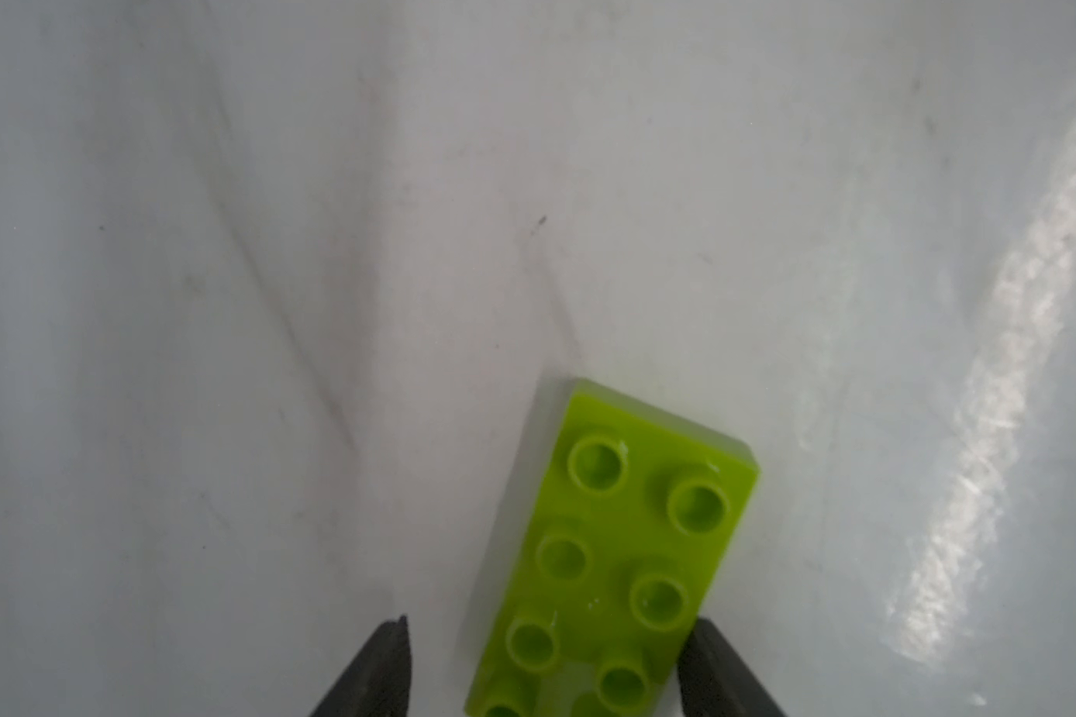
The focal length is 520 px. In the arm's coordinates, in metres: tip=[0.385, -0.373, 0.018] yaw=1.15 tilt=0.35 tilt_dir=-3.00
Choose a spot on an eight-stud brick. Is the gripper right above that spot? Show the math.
Eight-stud brick: at (611, 590)
Where the gripper would land: (547, 652)
Gap right in the image ≈ 0.011 m
Gap up in the image ≈ 0.016 m
Image right, in the arm's axes = (cos(yaw), sin(yaw)) = (cos(1.15), sin(1.15)) = (0.408, 0.913)
Image up, in the arm's axes = (-sin(yaw), cos(yaw)) = (-0.913, 0.408)
Move = gap right * image right + gap up * image up = 0.011 * (0.408, 0.913) + 0.016 * (-0.913, 0.408) = (-0.010, 0.017) m
New position = tip + move = (0.385, -0.373) + (-0.010, 0.017) = (0.375, -0.356) m
Length of the move = sqrt((-0.010)^2 + 0.017^2) = 0.01972 m
Lined up (within 0.02 m)? 0.01972 < 0.02, so yes
